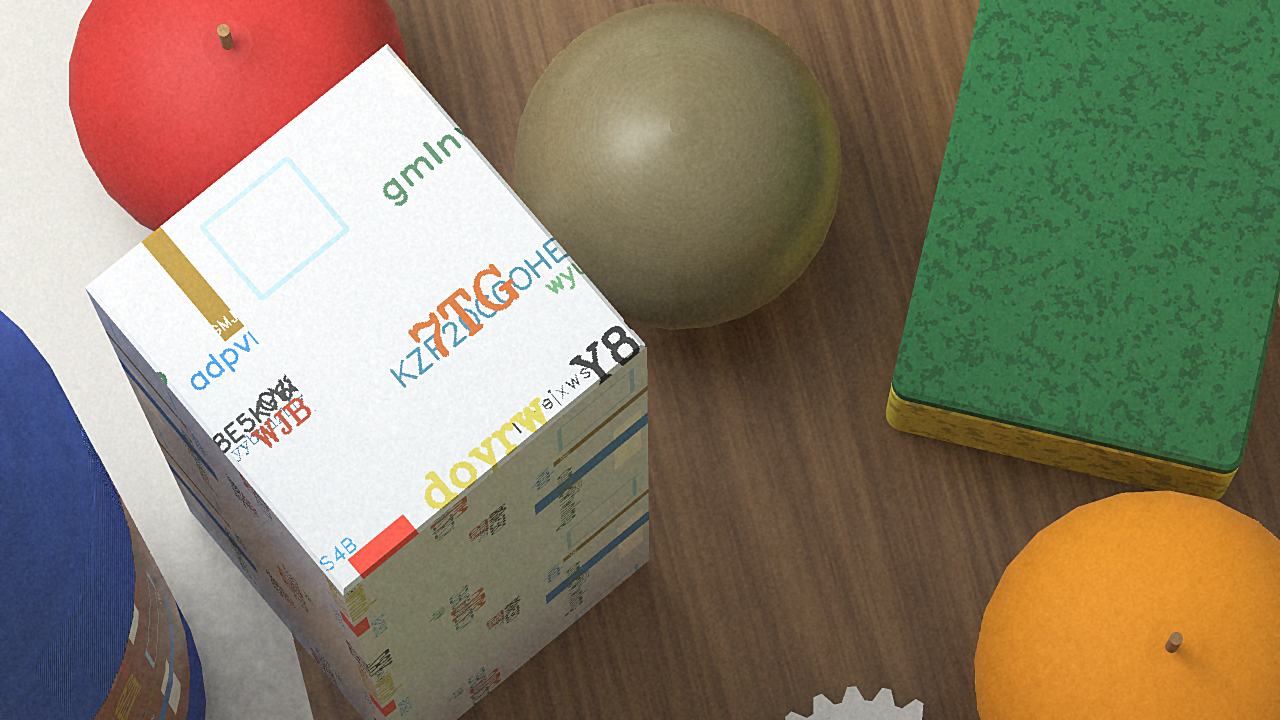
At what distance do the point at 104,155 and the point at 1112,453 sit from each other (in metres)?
0.212

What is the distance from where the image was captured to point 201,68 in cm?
108.3

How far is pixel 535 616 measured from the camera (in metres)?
1.079

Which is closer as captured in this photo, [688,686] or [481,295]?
[481,295]

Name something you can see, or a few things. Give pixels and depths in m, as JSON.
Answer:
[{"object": "ball", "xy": [681, 162], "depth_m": 1.076}]

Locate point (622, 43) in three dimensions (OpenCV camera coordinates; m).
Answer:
(-0.003, -0.063, 1.089)

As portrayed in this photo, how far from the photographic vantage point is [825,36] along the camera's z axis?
1.150 m

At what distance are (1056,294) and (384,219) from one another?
8.57 inches

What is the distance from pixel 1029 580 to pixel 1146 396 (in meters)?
0.049

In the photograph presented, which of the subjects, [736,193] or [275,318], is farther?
[736,193]

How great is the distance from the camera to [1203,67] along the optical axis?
1.109m

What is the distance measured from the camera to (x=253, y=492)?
921mm

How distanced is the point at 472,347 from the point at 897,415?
215mm

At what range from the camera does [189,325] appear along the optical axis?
0.919 meters

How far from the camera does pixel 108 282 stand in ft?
3.020

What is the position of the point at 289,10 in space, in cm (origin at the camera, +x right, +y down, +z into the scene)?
(-7.0, -7.0, 108.7)

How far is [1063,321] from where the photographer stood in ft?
3.602

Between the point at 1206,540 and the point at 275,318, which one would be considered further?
the point at 1206,540
